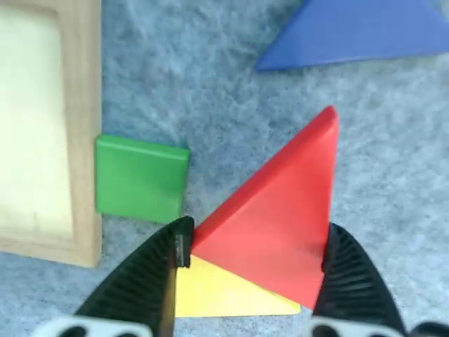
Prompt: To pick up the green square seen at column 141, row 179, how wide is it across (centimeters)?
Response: roughly 3.6 centimeters

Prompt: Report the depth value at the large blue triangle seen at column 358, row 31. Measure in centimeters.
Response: 9.5 centimeters or so.

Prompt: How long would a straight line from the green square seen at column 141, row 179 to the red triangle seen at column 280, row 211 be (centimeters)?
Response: roughly 5.8 centimeters

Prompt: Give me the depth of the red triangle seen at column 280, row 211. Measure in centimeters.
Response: 10.3 centimeters or so.

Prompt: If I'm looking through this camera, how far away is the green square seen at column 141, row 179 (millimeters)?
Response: Maybe 126 millimeters.

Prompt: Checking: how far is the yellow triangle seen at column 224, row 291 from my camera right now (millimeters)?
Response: I'd estimate 156 millimeters.

